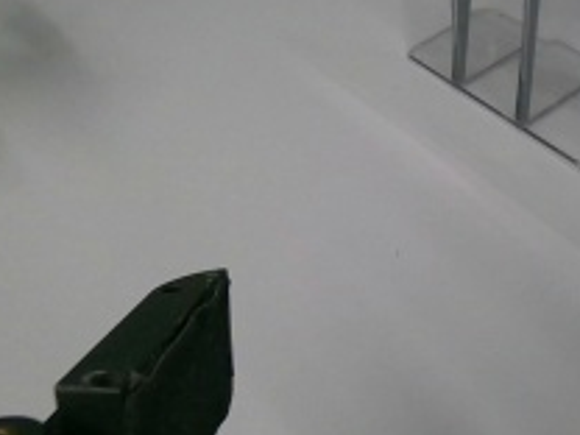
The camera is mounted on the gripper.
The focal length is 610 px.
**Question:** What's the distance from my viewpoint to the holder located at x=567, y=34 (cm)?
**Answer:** 20.0 centimetres

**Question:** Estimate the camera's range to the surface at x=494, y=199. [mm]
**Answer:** 231 millimetres

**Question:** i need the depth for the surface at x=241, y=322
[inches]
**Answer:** 8.9 inches

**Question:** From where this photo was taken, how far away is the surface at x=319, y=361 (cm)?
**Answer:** 20.5 centimetres

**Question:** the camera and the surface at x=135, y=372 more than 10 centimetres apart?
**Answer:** No

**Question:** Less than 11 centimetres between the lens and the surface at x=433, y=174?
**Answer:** No

